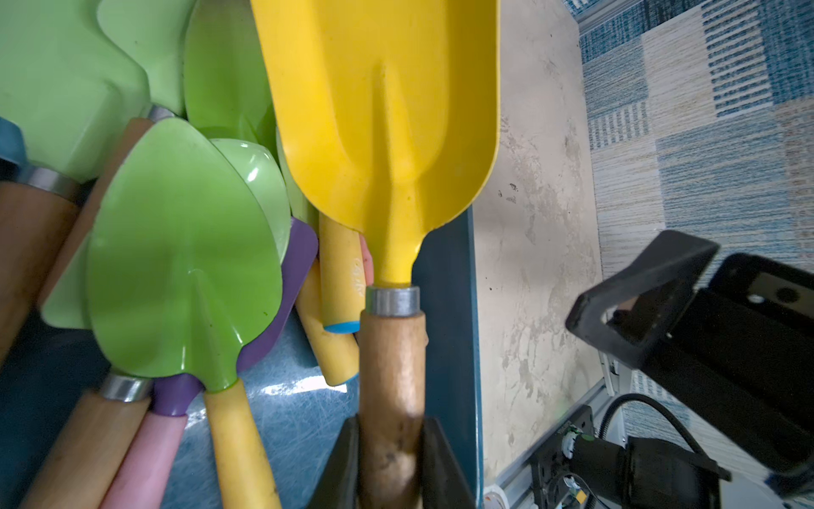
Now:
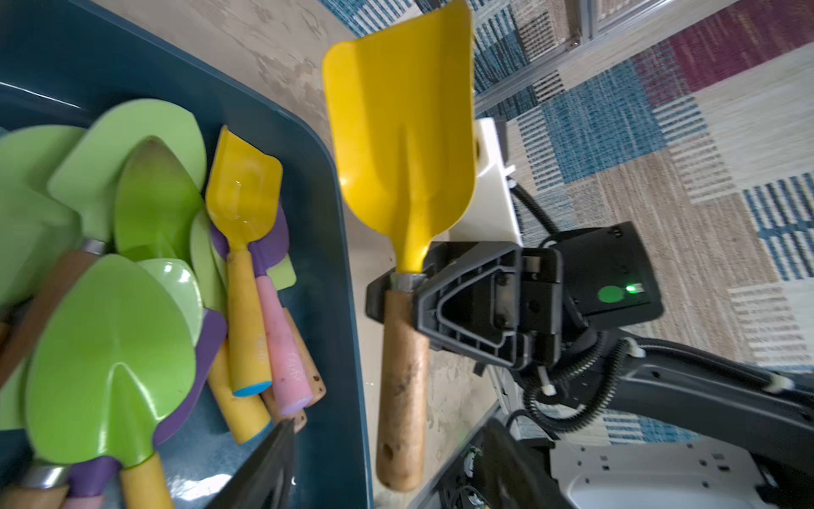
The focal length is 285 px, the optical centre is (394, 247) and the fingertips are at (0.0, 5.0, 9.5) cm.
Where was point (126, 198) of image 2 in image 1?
[195, 54]
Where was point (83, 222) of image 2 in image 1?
[150, 82]
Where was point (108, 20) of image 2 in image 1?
out of view
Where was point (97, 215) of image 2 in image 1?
[165, 75]
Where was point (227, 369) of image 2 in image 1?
[318, 298]
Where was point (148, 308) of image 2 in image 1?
[225, 204]
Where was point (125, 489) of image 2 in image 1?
[210, 415]
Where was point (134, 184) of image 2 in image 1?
[205, 35]
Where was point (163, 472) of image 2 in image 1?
[249, 400]
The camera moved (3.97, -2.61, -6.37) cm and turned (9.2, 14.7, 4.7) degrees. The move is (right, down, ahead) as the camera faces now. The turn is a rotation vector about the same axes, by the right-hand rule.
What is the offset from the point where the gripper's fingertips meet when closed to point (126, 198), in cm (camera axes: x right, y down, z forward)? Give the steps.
Same point in image 1: (195, 54)
Lens distortion: small
With the camera's turn undone = (195, 54) rotated by (-9.2, -14.7, -4.7) degrees = (72, 98)
Shift in y = 98 − 198 = -100 px
Pixels from centre = 98 − 247 = -149 px
Depth = (focal length × move down − pixels from centre × move ahead) / shift = (285 × (-2.61) − (-149) × (-6.37)) / (-100) = (-743.85 − 949.13) / (-100) = -1692.98 / (-100) = 16.9 cm
Right of the camera ≈ -16.0 cm
Down from the camera ≈ -2.7 cm
From the fingertips = (right, down, depth) − fingertips = (-16.0, -2.7, 16.9) − (0.0, 5.0, 9.5) = (-16.0, -7.7, 7.4) cm
Would closing now pinch that exact spot? no
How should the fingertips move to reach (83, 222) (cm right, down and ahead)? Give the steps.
Same point in image 1: (150, 82)
Lens distortion: small
With the camera's turn undone = (150, 82) rotated by (-9.2, -14.7, -4.7) degrees = (1, 125)
Shift in y = 125 − 222 = -97 px
Pixels from centre = 125 − 247 = -122 px
Depth = (focal length × move down − pixels from centre × move ahead) / shift = (285 × (-2.61) − (-122) × (-6.37)) / (-97) = (-743.85 − 777.14) / (-97) = -1520.99 / (-97) = 15.7 cm
Right of the camera = (x − centre x) × depth / focal length = (83 − 394) × 15.7 / 285 = -17.1 cm
Down from the camera = (y − centre y) × depth / focal length = (222 − 247) × 15.7 / 285 = -1.4 cm
From the fingertips = (right, down, depth) − fingertips = (-17.1, -1.4, 15.7) − (0.0, 5.0, 9.5) = (-17.1, -6.4, 6.2) cm
Would closing now pinch that exact spot? no
